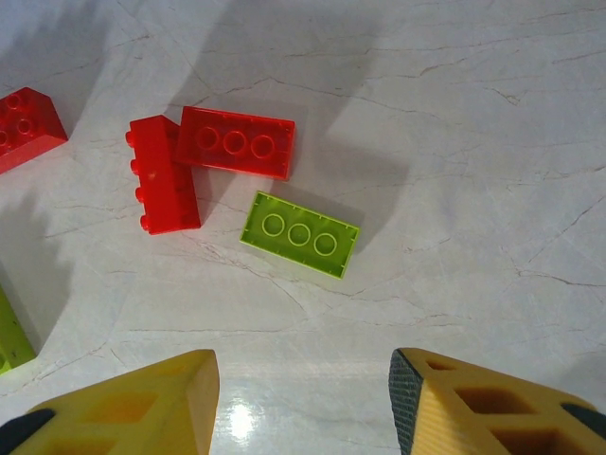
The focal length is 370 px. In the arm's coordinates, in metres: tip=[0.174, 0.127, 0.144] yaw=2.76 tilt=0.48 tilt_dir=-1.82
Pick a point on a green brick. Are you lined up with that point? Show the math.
Green brick: at (300, 233)
Spot straight below the gripper: (319, 290)
Error right in the image ≈ -0.010 m
Error up in the image ≈ 0.035 m
Image right, in the arm's axes = (cos(yaw), sin(yaw)) = (cos(2.76), sin(2.76)) = (-0.928, 0.372)
Image up, in the arm's axes = (-sin(yaw), cos(yaw)) = (-0.372, -0.928)
Move = error right × image right + error up × image up = -0.010 × (-0.928, 0.372) + 0.035 × (-0.372, -0.928) = (-0.004, -0.036) m
Target = tip + move = (0.174, 0.127) + (-0.004, -0.036) = (0.170, 0.091) m
Length of the move = √((-0.004)² + (-0.036)²) = 0.036 m
Lined up (within 0.02 m)? 0.036 ≥ 0.02, so no
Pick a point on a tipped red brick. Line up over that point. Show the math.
Tipped red brick: at (164, 186)
Spot straight below the gripper: (319, 290)
Error right in the image ≈ -0.082 m
Error up in the image ≈ 0.061 m
Image right, in the arm's axes = (cos(yaw), sin(yaw)) = (cos(2.76), sin(2.76)) = (-0.928, 0.372)
Image up, in the arm's axes = (-sin(yaw), cos(yaw)) = (-0.372, -0.928)
Move = error right × image right + error up × image up = -0.082 × (-0.928, 0.372) + 0.061 × (-0.372, -0.928) = (0.053, -0.087) m
Target = tip + move = (0.174, 0.127) + (0.053, -0.087) = (0.227, 0.040) m
Length of the move = √(0.053² + (-0.087)²) = 0.102 m
Already lined up (within 0.02 m)? 0.102 ≥ 0.02, so no
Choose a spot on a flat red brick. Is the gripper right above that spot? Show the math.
Flat red brick: at (235, 142)
Spot straight below the gripper: (319, 290)
Error right in the image ≈ -0.044 m
Error up in the image ≈ 0.086 m
Image right, in the arm's axes = (cos(yaw), sin(yaw)) = (cos(2.76), sin(2.76)) = (-0.928, 0.372)
Image up, in the arm's axes = (-sin(yaw), cos(yaw)) = (-0.372, -0.928)
Move = error right × image right + error up × image up = -0.044 × (-0.928, 0.372) + 0.086 × (-0.372, -0.928) = (0.009, -0.096) m
Target = tip + move = (0.174, 0.127) + (0.009, -0.096) = (0.183, 0.031) m
Length of the move = √(0.009² + (-0.096)²) = 0.096 m
Lined up (within 0.02 m)? 0.096 ≥ 0.02, so no
